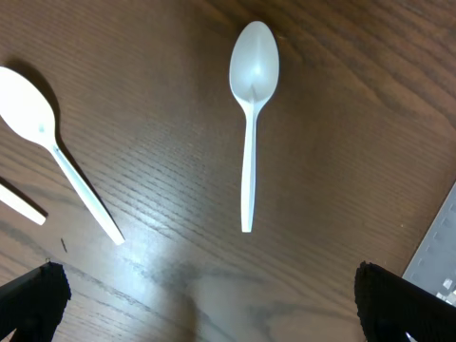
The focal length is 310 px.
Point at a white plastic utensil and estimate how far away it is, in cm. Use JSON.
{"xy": [255, 58], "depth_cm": 23.3}
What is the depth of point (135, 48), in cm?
24.1
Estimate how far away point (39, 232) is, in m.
0.27
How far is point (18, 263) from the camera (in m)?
0.28
